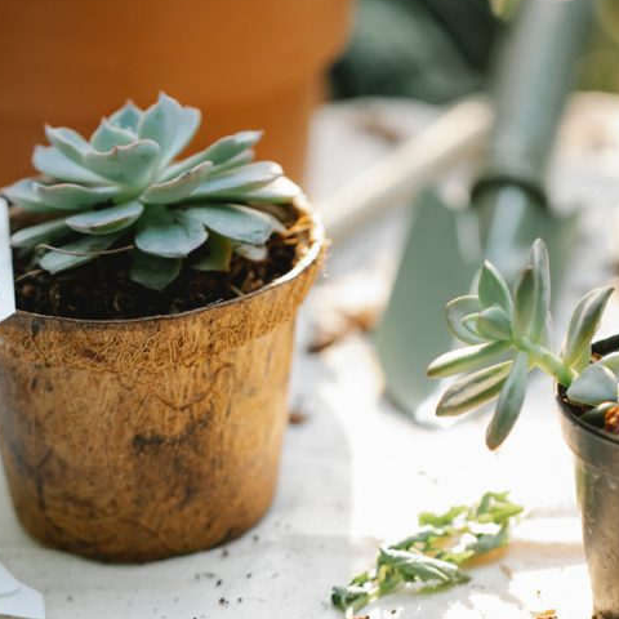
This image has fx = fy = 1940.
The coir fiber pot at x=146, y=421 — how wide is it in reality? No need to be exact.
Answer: about 10 centimetres
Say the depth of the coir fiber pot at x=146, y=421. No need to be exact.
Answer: about 59 centimetres
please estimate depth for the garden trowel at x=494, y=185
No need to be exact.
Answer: about 83 centimetres
